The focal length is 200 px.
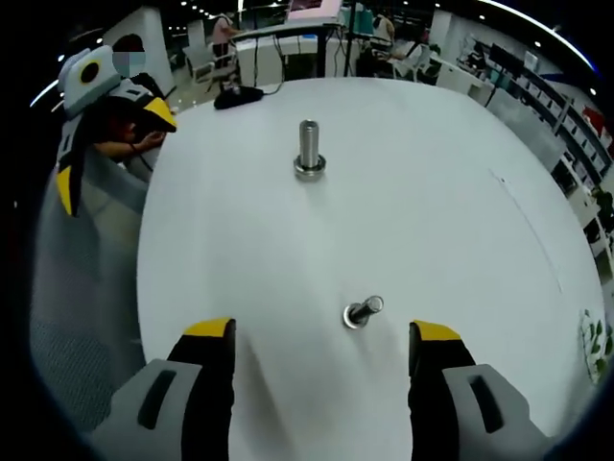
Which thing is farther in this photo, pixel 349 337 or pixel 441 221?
pixel 441 221

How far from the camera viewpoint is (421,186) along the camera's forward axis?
0.23m

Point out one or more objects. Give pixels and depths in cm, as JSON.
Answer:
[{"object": "small bolt", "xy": [361, 311], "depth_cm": 11.7}]

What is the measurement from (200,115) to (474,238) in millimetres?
543

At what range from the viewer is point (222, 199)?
0.21m

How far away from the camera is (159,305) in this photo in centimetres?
14.7

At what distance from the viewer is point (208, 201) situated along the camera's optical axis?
211mm

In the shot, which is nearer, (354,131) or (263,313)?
(263,313)

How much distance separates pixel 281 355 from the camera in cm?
13.5

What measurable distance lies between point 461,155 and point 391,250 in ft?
0.88

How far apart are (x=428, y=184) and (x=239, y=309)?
25.6 centimetres

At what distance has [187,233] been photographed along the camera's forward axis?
0.618 ft

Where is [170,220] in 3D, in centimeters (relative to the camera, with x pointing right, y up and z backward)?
(-17.1, 1.7, -19.8)

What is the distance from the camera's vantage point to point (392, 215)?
7.94 inches

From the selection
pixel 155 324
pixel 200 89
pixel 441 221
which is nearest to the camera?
pixel 155 324

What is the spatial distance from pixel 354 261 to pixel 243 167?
0.18m

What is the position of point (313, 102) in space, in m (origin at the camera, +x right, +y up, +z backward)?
(-0.003, 0.264, -0.344)

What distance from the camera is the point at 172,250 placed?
0.18 metres
